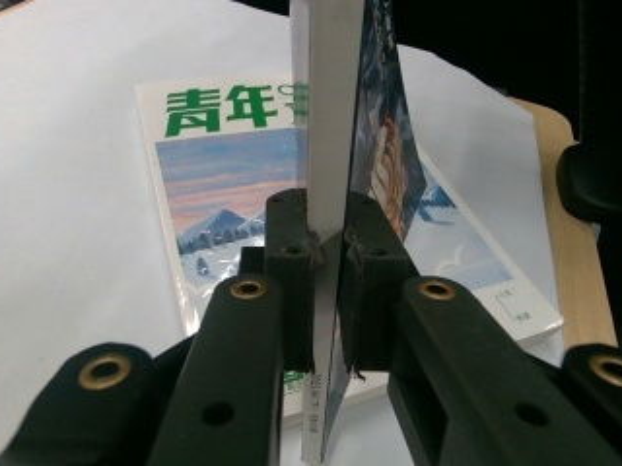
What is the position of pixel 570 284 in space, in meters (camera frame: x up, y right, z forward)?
(-0.035, 0.176, 0.294)

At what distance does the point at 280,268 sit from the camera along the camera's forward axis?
8.3 centimetres

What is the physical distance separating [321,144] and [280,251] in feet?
0.07

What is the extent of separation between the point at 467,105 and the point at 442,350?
14.71 inches

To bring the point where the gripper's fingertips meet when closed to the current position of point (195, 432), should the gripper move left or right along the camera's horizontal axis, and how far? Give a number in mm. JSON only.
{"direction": "left", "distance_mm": 18}

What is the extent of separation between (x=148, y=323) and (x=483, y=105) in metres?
0.34

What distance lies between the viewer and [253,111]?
12.11 inches

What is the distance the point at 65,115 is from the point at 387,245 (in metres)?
0.30

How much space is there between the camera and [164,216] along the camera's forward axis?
231 millimetres

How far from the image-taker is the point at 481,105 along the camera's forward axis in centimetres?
39.3

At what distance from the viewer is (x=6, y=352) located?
184 mm

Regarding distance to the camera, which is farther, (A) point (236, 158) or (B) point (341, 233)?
(A) point (236, 158)

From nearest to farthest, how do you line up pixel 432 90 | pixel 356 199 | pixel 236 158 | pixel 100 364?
pixel 100 364
pixel 356 199
pixel 236 158
pixel 432 90

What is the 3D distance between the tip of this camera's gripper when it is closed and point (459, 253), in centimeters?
15.7

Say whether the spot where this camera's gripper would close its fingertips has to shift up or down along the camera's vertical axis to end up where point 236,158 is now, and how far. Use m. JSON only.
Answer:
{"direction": "up", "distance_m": 0.050}

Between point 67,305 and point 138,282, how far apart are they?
1.40 inches

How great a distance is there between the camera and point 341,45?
0.07 meters

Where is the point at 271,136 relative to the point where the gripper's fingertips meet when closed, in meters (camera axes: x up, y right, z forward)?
(0.069, -0.032, 0.180)

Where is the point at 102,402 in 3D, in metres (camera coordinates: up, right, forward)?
(-0.022, -0.027, 0.053)

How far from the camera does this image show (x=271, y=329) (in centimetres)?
6.6

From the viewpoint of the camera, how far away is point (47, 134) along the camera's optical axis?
282 mm

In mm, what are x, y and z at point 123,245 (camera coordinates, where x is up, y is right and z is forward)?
(-7, -106, 232)

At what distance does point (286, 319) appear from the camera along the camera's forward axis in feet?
0.28

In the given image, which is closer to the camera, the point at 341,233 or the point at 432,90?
the point at 341,233

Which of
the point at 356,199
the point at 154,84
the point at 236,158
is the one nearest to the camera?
the point at 356,199

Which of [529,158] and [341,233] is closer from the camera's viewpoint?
[341,233]

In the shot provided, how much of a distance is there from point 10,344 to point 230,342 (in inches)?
7.11
